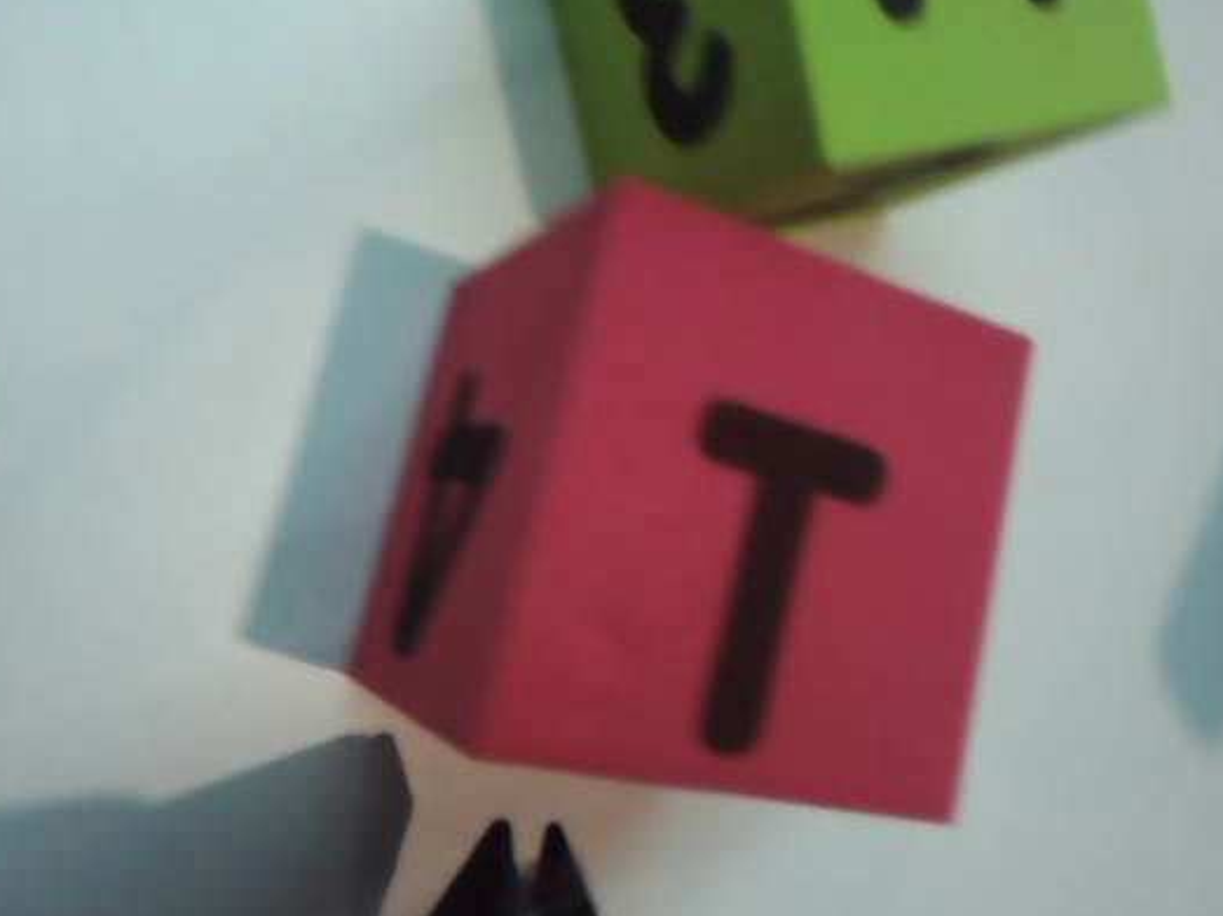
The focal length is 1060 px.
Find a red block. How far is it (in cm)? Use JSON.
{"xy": [687, 556], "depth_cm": 9.1}
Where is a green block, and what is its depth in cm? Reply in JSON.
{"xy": [790, 45], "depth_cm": 10.4}
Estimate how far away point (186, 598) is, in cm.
11.9
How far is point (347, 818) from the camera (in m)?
0.126
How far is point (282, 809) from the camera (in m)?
0.122
